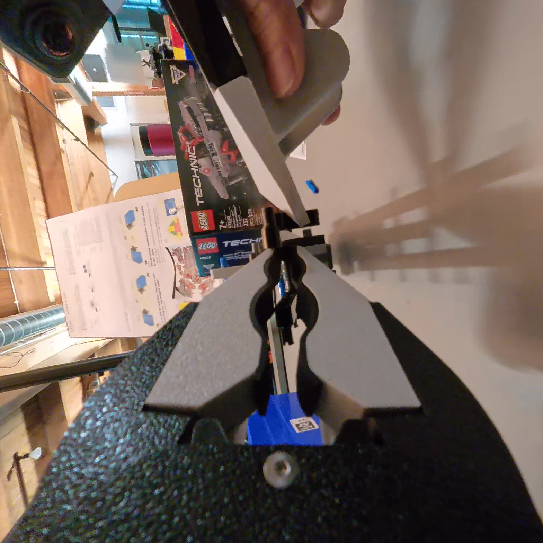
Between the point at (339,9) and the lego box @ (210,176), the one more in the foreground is the point at (339,9).
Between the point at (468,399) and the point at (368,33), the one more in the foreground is the point at (468,399).
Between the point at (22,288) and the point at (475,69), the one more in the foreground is the point at (475,69).
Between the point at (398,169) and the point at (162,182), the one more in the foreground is the point at (398,169).
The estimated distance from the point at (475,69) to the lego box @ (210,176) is 0.355 m.
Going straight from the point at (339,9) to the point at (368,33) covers 0.040 m.
